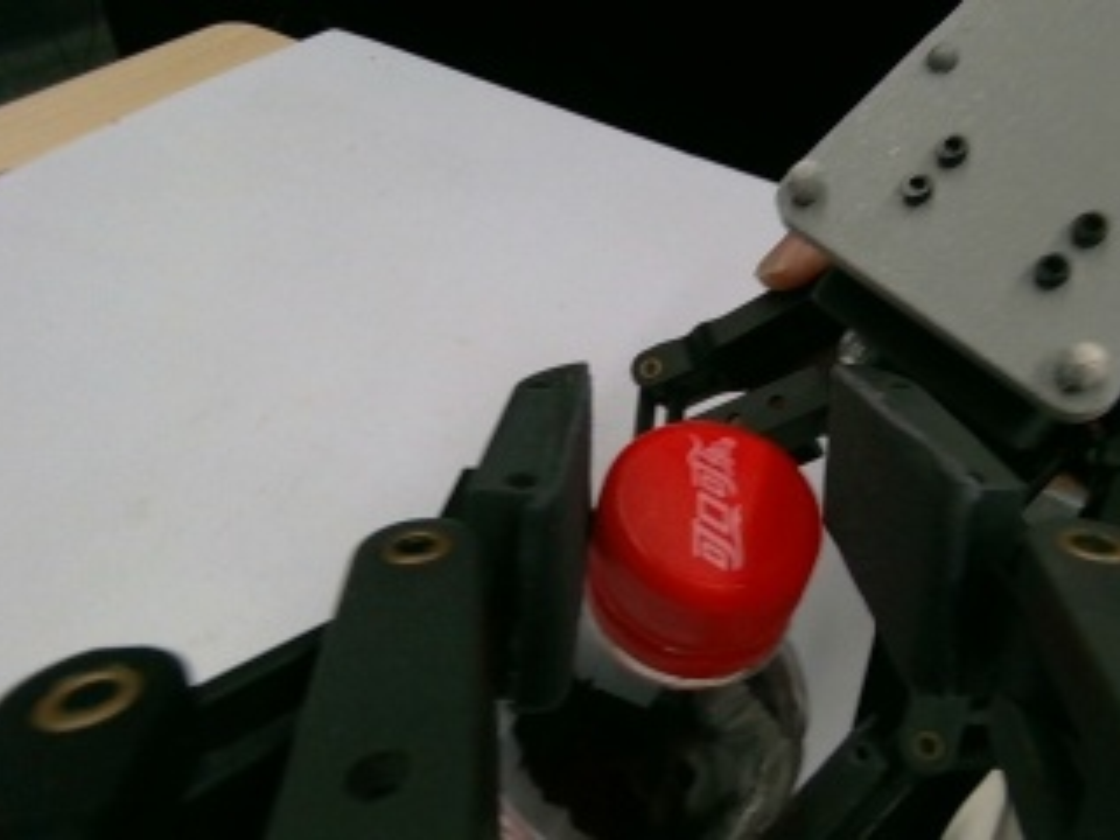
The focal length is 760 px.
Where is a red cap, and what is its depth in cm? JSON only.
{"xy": [705, 544], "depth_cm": 9.4}
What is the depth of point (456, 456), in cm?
32.6
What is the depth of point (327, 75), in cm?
51.2
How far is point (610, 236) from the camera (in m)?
0.45
